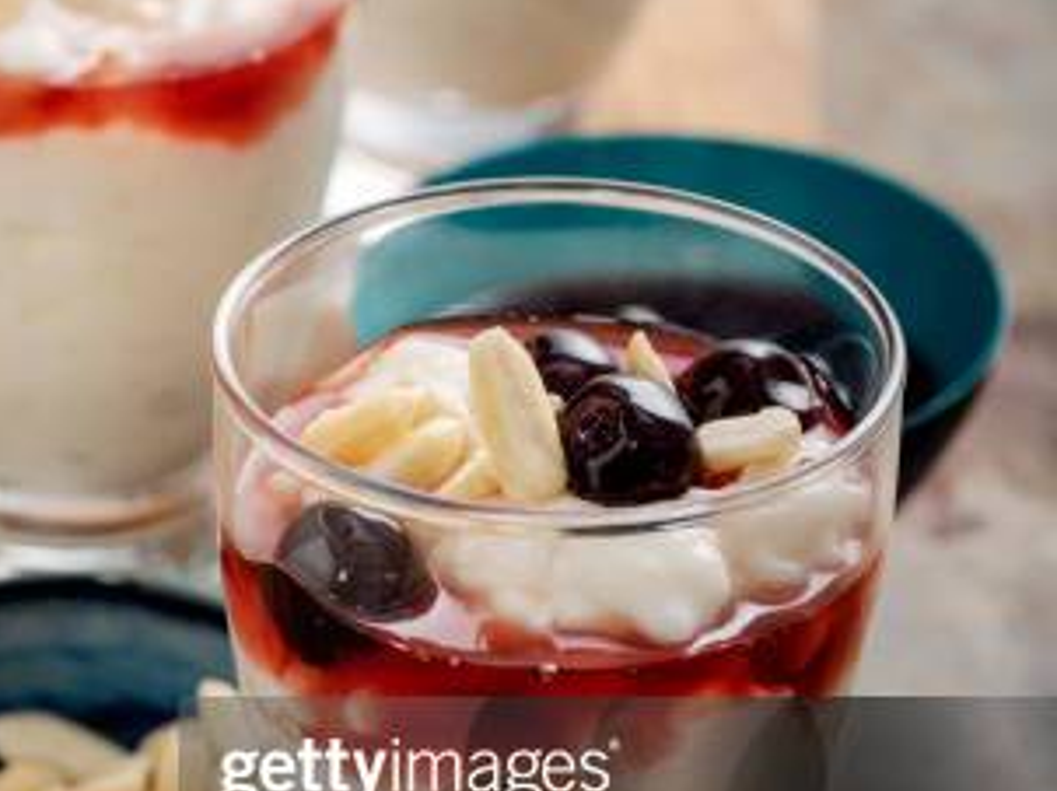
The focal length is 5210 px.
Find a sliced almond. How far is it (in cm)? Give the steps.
Pixel: (516, 418)
Edges: (488, 327), (540, 502)
Size in the image = sqrt((540 - 488)^2 + (502 - 327)^2) = 183 px
Real size ≈ 2.0 cm
Depth = focal length * real size / size in the image = 5210 * 2.0 / 183 = 56.9 cm
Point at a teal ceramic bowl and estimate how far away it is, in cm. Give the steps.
Pixel: (841, 218)
Edges: (512, 148), (1002, 337)
Size in the image = sqrt((1002 - 512)^2 + (337 - 148)^2) = 525 px
Real size ≈ 7.3 cm
Depth = focal length * real size / size in the image = 5210 * 7.3 / 525 = 72.4 cm
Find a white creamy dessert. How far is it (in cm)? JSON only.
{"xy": [64, 180], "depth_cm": 67.2}
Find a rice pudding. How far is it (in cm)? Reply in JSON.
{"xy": [554, 624], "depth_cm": 54.6}
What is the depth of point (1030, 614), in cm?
70.8
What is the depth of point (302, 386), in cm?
59.4
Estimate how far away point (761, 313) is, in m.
0.597
